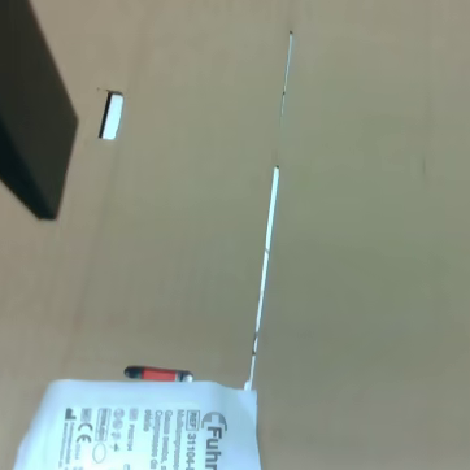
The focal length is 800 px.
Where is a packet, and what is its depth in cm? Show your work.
Pixel: (136, 457)
Endpoints: (17, 454), (259, 454)
Size in pixels = 259 − 17 = 242 px
True size ≈ 8.6 cm
Depth = focal length × true size / size in pixels = 800 × 8.6 / 242 = 28.4 cm
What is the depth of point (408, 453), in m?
0.330
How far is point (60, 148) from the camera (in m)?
0.114
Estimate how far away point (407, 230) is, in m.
0.376
